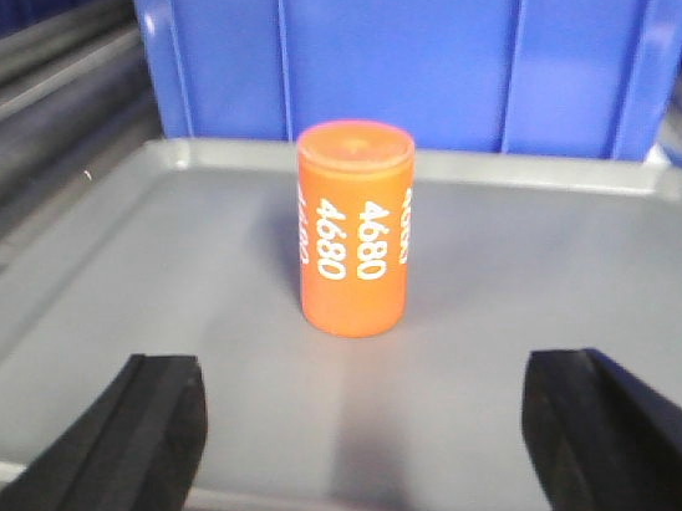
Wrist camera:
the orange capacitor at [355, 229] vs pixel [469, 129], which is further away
My answer is pixel [469, 129].
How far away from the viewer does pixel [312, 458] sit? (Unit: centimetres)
21.7 centimeters, roughly.
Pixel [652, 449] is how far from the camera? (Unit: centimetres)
Approximately 8.8 centimeters.
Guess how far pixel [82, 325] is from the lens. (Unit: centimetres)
It's about 27.7 centimeters away.
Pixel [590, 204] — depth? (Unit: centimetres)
About 36.3 centimeters from the camera.
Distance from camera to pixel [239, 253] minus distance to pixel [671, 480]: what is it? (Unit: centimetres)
Pixel [239, 253] is farther by 24.0 centimeters.
